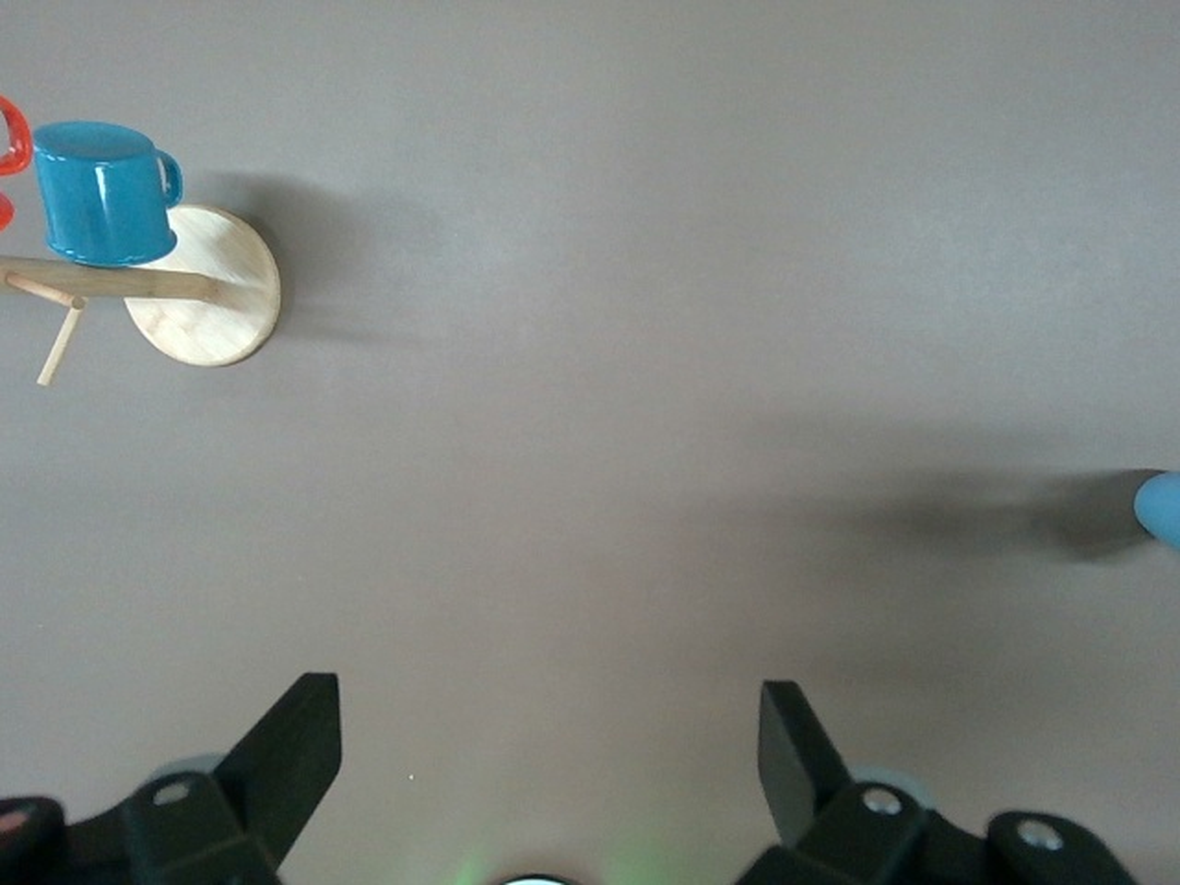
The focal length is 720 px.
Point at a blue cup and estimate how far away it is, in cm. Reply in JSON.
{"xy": [113, 188], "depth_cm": 43.4}
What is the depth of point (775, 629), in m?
0.636
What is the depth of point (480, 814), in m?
0.682
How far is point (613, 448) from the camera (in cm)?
61.1
